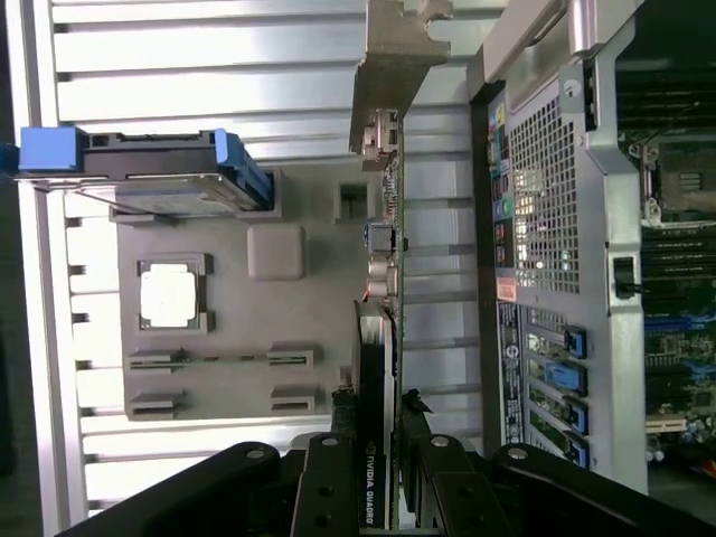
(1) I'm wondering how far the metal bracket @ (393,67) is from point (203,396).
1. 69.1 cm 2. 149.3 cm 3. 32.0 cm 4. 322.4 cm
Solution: 3
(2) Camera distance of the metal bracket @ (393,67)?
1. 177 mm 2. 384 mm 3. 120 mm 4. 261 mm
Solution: 3
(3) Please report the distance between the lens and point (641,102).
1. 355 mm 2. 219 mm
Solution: 1
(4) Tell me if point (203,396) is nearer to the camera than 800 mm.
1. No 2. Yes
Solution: 2
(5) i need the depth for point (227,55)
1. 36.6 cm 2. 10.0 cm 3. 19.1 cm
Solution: 1
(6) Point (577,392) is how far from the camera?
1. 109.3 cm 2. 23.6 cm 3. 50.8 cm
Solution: 2
